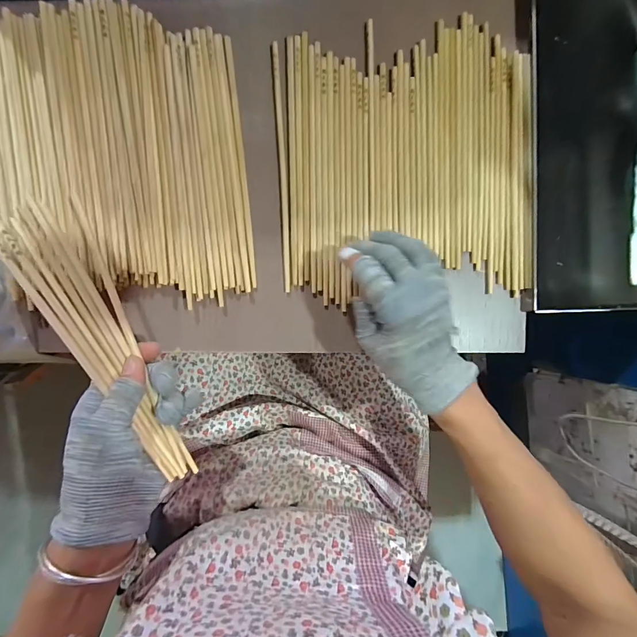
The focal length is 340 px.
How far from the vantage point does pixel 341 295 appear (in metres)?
0.343

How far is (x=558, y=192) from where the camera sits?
1.760 ft

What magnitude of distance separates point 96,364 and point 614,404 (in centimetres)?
58.0

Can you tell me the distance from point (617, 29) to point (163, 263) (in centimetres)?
61.8

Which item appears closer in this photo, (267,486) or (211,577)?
(211,577)

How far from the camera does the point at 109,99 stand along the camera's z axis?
0.996ft

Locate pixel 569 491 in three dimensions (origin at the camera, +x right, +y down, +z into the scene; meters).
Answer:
(0.389, 0.269, 0.533)

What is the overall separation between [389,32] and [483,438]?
1.289 ft

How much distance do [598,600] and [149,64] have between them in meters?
0.545

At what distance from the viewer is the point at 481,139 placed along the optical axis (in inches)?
13.90

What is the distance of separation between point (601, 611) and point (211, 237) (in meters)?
0.406

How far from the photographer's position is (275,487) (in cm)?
34.1

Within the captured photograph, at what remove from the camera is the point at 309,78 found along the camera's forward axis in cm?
33.6

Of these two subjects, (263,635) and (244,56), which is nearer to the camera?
(263,635)

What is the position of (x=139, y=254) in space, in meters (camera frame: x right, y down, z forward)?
(-0.161, -0.057, 0.310)

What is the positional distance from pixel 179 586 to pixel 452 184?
15.84 inches

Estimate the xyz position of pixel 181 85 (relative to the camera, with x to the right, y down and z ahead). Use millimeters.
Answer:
(-126, -215, 317)

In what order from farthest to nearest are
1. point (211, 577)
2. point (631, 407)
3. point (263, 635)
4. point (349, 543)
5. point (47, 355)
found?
point (631, 407) > point (47, 355) > point (349, 543) > point (211, 577) > point (263, 635)

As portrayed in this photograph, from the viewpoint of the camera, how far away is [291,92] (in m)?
0.336

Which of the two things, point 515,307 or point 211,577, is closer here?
point 211,577

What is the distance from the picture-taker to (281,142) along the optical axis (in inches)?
13.22

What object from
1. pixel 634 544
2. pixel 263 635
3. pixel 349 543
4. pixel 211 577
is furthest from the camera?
pixel 634 544

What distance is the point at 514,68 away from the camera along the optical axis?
35.2 centimetres
